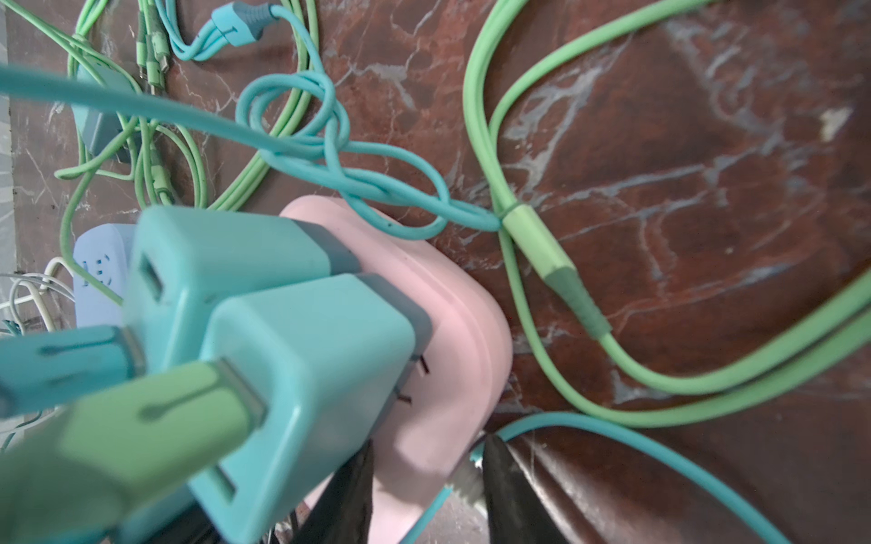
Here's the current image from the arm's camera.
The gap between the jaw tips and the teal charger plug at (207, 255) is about 7.6 cm.
